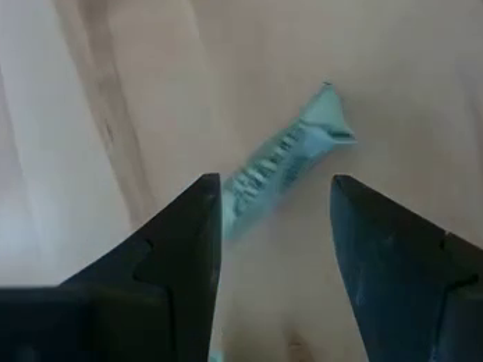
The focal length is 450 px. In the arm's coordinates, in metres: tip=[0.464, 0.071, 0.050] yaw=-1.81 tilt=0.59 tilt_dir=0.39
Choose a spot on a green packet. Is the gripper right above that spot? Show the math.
Green packet: pixel (277, 159)
Spot straight below the gripper: (308, 188)
Offset right in the picture ≈ -0.007 m
Offset up in the picture ≈ 0.010 m
Picture right, in the arm's axes = (cos(yaw), sin(yaw)) = (cos(-1.81), sin(-1.81)) = (-0.237, -0.972)
Picture up, in the arm's axes = (-sin(yaw), cos(yaw)) = (0.972, -0.237)
Move = offset right × picture right + offset up × picture up = -0.007 × (-0.237, -0.972) + 0.010 × (0.972, -0.237) = (0.011, 0.004) m
Goal = tip + move = (0.464, 0.071) + (0.011, 0.004) = (0.475, 0.075) m
Distance to move = √(0.011² + 0.004²) = 0.012 m
Lined up (within 0.02 m)? 0.012 < 0.02, so yes
